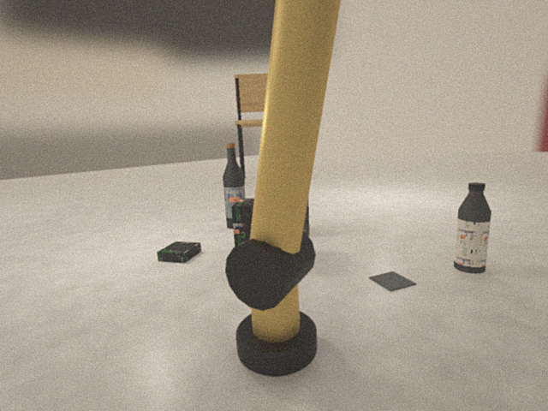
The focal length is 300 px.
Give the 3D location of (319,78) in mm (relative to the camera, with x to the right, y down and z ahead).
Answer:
(49, -135, 315)

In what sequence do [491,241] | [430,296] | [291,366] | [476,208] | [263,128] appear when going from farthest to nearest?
[491,241] > [476,208] > [430,296] > [291,366] > [263,128]

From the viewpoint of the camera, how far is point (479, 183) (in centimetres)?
62.3

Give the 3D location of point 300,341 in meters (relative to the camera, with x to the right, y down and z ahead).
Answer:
(0.036, 0.182, 0.398)

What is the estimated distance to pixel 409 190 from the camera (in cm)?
163.2

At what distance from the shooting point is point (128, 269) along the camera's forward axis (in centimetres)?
75.5

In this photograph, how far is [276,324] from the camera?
39.3 cm

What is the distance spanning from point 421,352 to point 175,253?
59.0 cm

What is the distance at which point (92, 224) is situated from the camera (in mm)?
1230

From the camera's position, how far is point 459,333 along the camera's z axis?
1.479 ft

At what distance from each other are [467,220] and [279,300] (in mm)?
489

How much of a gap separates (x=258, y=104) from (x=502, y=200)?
183.2cm

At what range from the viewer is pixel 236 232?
724mm

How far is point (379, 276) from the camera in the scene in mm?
642

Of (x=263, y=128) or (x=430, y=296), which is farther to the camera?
(x=430, y=296)

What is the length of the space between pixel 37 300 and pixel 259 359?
1.732ft
